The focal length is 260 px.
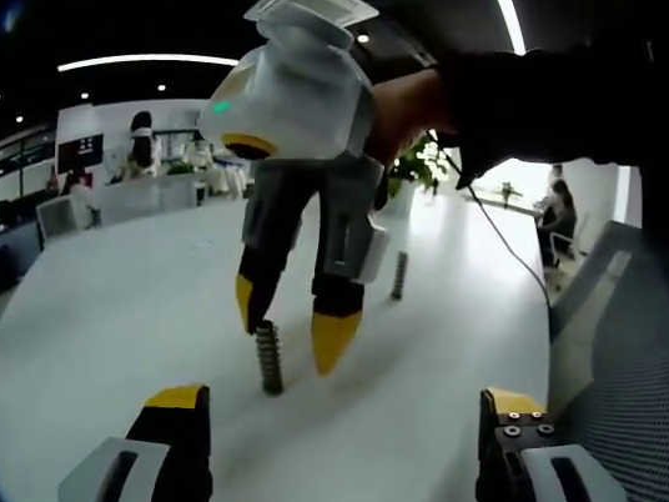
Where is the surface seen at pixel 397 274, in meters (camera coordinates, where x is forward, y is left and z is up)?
(0.312, -0.076, -0.028)

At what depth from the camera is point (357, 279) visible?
142 millimetres

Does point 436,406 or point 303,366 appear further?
point 303,366

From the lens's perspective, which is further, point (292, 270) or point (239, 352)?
point (292, 270)

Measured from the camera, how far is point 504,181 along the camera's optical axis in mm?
3349

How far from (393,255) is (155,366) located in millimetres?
426

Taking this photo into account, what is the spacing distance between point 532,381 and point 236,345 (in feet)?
0.91

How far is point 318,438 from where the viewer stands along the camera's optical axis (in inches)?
5.29

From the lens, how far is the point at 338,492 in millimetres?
97

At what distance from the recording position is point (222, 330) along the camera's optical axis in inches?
9.45

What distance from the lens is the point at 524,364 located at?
0.631 ft

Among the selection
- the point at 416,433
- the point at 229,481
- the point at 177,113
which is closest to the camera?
the point at 229,481

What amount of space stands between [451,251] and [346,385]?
447mm

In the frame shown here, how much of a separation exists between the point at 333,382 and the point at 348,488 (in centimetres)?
9.0

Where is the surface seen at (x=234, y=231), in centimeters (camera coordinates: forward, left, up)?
(63.3, 25.3, 5.1)

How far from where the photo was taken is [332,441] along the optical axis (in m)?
0.13

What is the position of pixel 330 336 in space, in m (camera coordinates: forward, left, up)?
(0.150, 0.003, -0.050)

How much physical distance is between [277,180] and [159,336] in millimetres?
199

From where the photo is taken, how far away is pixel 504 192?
3.34 meters

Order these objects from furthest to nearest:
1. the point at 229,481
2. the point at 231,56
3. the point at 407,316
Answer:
the point at 231,56 > the point at 407,316 > the point at 229,481

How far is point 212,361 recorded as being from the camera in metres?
0.20

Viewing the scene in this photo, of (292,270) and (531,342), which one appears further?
(292,270)
